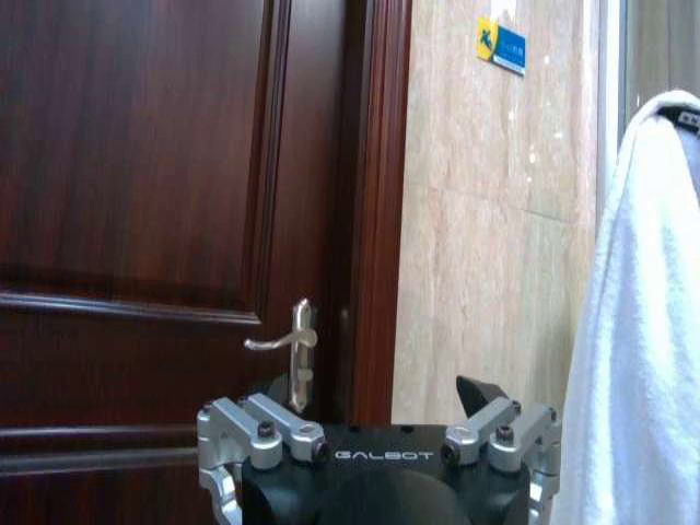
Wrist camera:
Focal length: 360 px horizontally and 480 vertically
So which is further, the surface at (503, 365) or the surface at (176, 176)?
surface at (503, 365)
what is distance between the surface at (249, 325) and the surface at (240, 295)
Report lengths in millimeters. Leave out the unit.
40
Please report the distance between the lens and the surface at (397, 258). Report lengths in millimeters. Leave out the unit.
563
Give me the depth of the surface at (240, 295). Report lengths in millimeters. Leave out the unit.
586
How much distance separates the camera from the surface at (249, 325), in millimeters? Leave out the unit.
585
